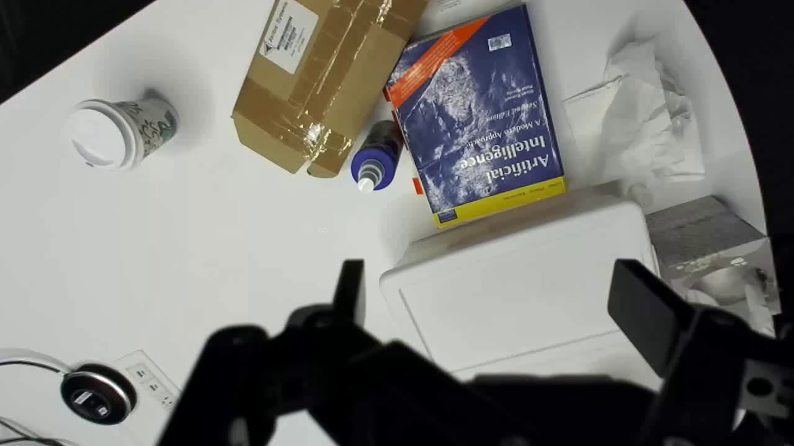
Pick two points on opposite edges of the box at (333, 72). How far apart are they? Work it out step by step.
True span ≈ 16.0 cm
Opposite edges: (262, 35), (378, 96)
Span in the image = √((378 − 262)² + (96 − 35)²) = 131 px
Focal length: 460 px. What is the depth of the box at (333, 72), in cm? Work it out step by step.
Depth = focal length × true span / span in the image = 460 × 16.0 / 131 = 56.2 cm
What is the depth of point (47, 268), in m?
0.81
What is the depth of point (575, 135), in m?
0.61
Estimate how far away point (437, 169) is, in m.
0.60
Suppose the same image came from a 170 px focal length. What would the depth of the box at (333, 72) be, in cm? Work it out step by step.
Depth = focal length × true span / span in the image = 170 × 16.0 / 131 = 20.8 cm
